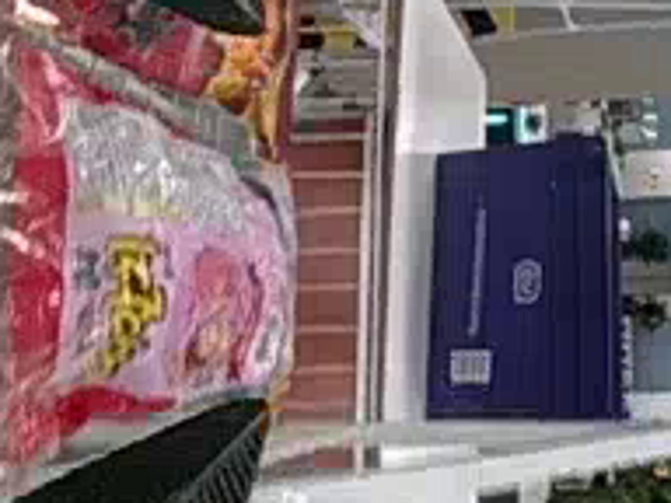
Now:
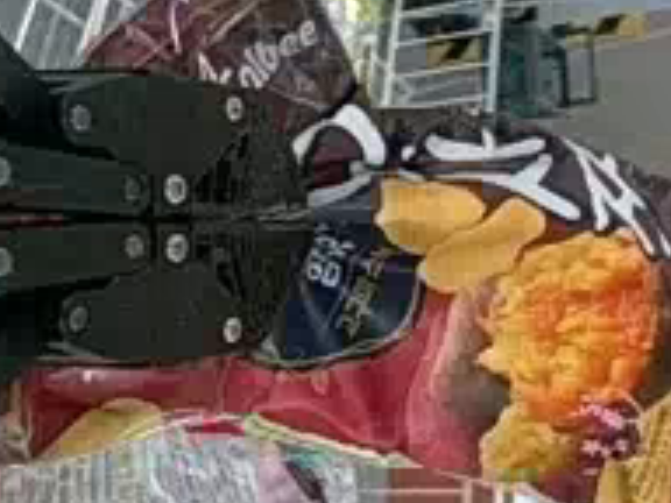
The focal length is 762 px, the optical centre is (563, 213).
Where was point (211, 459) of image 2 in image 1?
[194, 157]
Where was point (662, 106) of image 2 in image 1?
out of view
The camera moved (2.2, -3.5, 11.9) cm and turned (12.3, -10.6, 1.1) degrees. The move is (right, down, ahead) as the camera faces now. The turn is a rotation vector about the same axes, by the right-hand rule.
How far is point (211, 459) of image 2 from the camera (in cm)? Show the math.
In image 1: (194, 157)
Lens distortion: small
Corrected for the turn = (194, 157) rotated by (-12.3, 10.6, -1.1) degrees = (354, 325)
Shift in x = 354 - 211 = 143 px
Pixels from centre = 354 - 563 = -209 px
Depth = (focal length · move right - pixels from centre · move ahead) / shift = (762 · 2.2 - (-209) · 11.9) / 143 = (1676.4 - (-2487.1)) / 143 = 4163.5 / 143 = 29.1 cm
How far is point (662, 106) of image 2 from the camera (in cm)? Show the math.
In image 1: out of view, so can't triangulate
Depth ≈ 239.8 cm
